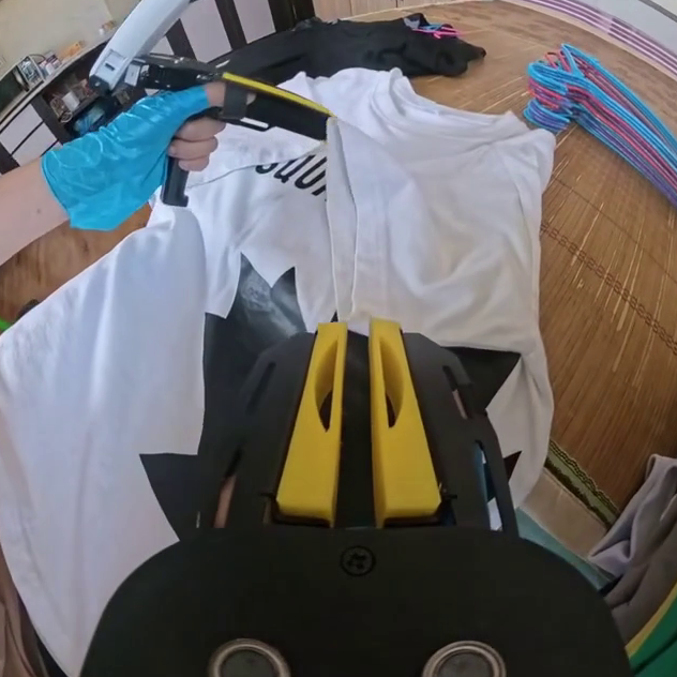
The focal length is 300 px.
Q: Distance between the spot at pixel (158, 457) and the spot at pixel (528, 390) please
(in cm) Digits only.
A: 26.1
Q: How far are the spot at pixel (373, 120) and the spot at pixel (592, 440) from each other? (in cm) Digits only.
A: 40.8
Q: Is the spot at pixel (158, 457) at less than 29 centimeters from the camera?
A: yes
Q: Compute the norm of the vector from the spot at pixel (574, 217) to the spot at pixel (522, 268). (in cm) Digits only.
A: 12.4
